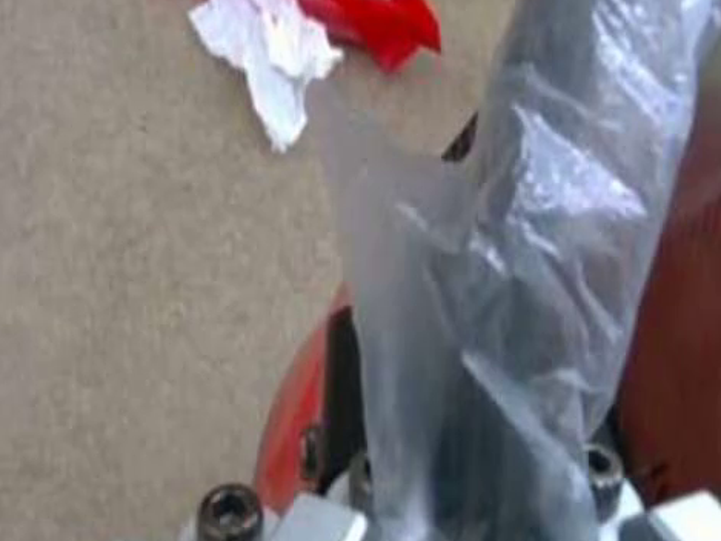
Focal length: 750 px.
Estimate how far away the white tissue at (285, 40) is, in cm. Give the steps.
Actual size: about 6.6 cm
Endpoints: (241, 70), (314, 22)
Size in pixels = sqrt((314 - 241)^2 + (70 - 22)^2) = 87 px
Depth = focal length * actual size / size in pixels = 750 * 6.6 / 87 = 56.9 cm
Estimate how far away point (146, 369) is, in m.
0.441
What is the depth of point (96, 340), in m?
0.435
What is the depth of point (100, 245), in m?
0.458
